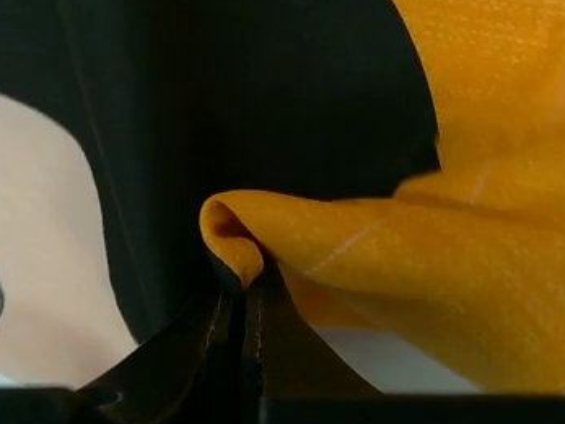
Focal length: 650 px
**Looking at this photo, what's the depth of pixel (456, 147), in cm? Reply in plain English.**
Pixel (456, 147) is at a depth of 16.1 centimeters.

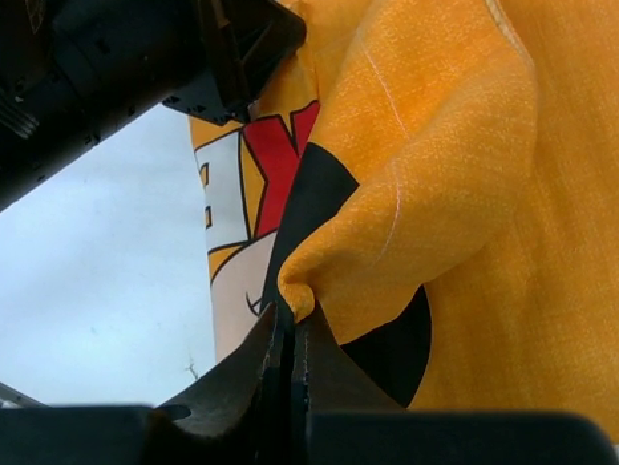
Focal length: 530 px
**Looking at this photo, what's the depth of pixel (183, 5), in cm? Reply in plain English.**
Pixel (183, 5) is at a depth of 21.6 centimeters.

